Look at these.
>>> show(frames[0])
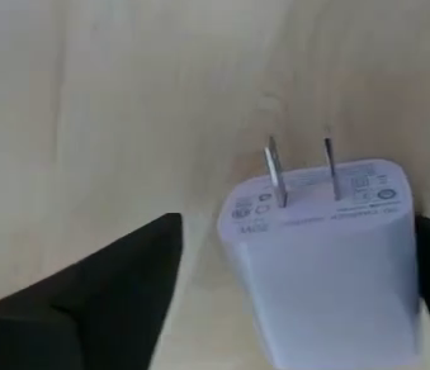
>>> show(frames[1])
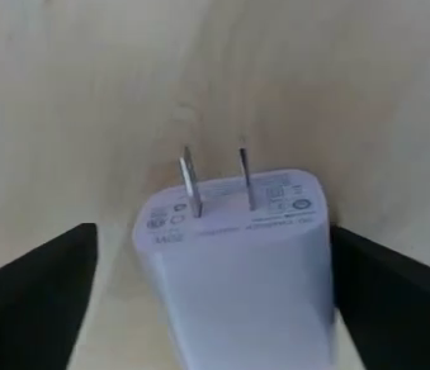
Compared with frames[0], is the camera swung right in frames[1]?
yes
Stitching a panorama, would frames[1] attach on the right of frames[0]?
yes
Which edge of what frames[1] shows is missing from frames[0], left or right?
right
